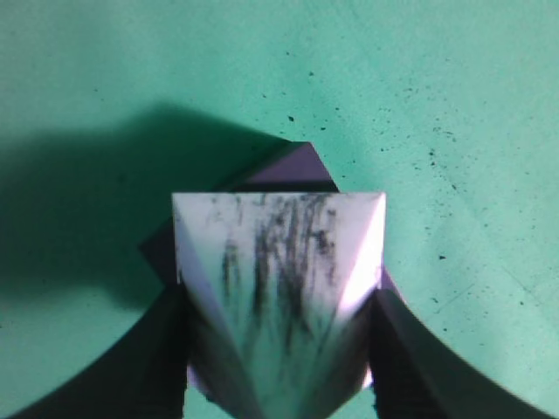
Seen from the camera, the pyramid at [279, 253] lies at a depth of 10 cm.
The point at [8, 291] is at a depth of 19 cm.
Between the point at [2, 337] and the cube at [297, 167], the one that lies farther from the camera is the point at [2, 337].
Seen from the camera, the point at [59, 192] lies at a depth of 18 cm.
The photo places the point at [463, 364] at a depth of 8 cm.
The depth of the point at [321, 61] is 19 cm.
The vector from the cube at [297, 167] to the pyramid at [279, 253] has a length of 5 cm.
